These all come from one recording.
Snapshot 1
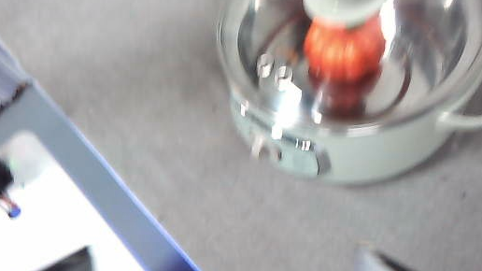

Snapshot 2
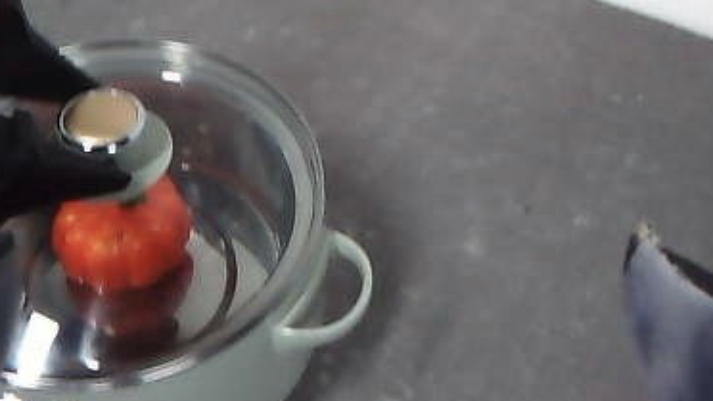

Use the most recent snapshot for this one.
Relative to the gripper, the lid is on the left.
